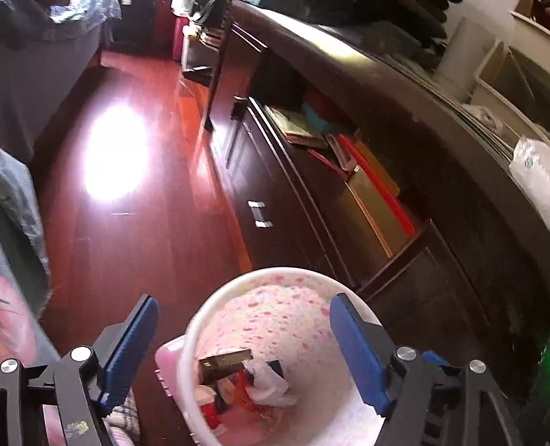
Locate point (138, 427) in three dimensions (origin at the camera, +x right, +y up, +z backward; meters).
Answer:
(-0.268, -0.431, -0.401)

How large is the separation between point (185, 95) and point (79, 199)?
985mm

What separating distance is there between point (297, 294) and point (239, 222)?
553mm

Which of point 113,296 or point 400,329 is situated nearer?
point 400,329

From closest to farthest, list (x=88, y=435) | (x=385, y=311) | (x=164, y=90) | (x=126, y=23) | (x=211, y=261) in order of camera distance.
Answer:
(x=88, y=435), (x=385, y=311), (x=211, y=261), (x=164, y=90), (x=126, y=23)

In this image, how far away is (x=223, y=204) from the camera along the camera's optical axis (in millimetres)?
939

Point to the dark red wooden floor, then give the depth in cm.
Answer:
(138, 231), 74.0 cm

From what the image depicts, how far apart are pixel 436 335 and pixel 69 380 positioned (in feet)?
1.067

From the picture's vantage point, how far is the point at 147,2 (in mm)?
1564

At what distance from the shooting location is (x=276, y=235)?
61.8 centimetres

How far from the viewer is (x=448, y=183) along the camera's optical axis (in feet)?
0.805

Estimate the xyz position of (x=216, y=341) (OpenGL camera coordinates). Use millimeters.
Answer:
(-80, -170, -360)

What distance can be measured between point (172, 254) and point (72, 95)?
1178 mm

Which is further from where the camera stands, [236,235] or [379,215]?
[236,235]

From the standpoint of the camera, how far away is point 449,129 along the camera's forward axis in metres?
0.235

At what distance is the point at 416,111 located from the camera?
26.9 cm

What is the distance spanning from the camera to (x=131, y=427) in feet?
1.134

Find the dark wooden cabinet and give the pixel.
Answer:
(337,208)

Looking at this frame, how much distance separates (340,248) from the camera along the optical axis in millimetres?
434
